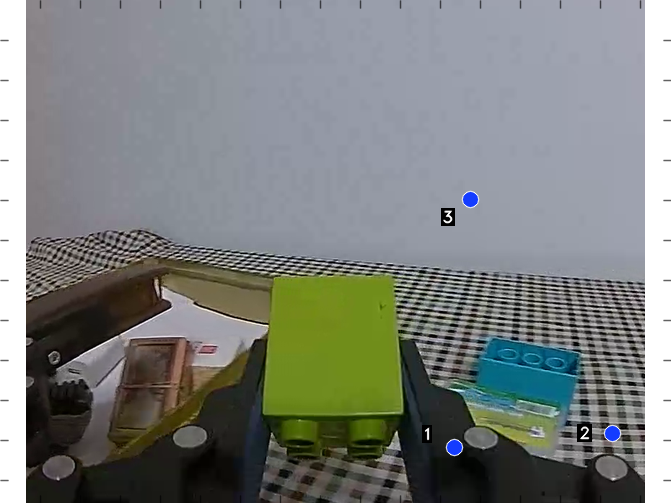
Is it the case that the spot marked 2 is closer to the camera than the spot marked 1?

No.

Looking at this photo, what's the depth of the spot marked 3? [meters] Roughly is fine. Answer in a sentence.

The camera sees the spot marked 3 at a depth of 0.48 m.

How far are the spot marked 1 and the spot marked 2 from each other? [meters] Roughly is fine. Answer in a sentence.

The actual distance between the spot marked 1 and the spot marked 2 is close to 0.27 m.

